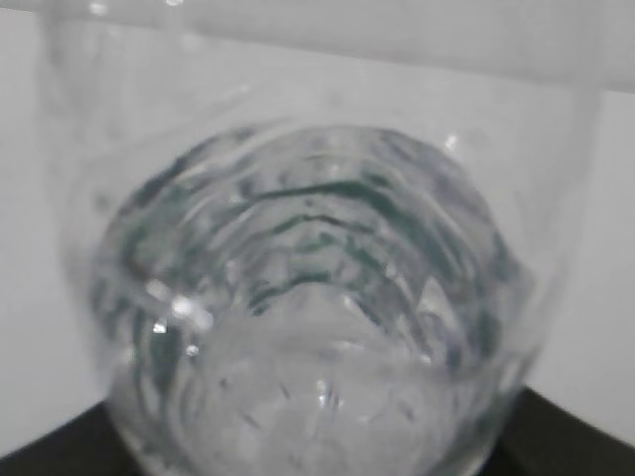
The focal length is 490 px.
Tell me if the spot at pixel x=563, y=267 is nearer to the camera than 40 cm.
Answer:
Yes
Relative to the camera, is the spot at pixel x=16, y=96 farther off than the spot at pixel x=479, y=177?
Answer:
Yes
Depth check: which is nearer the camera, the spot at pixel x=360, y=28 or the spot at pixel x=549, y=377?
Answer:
spot at pixel x=549, y=377
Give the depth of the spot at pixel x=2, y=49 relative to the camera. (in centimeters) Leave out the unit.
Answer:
46.1
